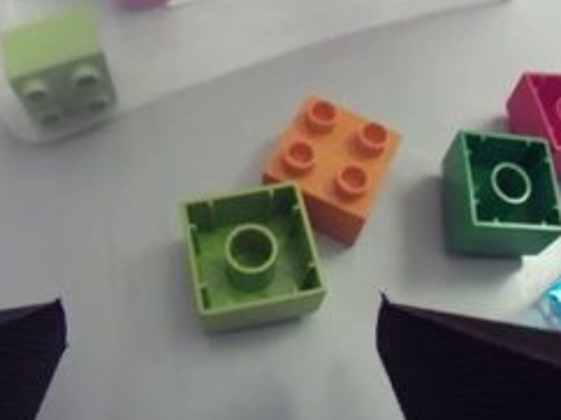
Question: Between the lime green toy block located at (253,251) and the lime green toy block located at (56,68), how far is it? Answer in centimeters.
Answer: 7.6cm

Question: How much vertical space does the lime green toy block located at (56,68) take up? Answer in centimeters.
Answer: 5.3cm

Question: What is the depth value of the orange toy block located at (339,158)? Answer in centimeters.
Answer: 14.5cm

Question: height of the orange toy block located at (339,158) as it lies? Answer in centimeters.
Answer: 2.3cm

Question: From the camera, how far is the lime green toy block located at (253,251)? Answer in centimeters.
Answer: 13.8cm

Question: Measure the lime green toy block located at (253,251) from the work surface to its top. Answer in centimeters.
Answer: 2.5cm

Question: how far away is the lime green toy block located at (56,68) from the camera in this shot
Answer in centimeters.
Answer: 14.5cm

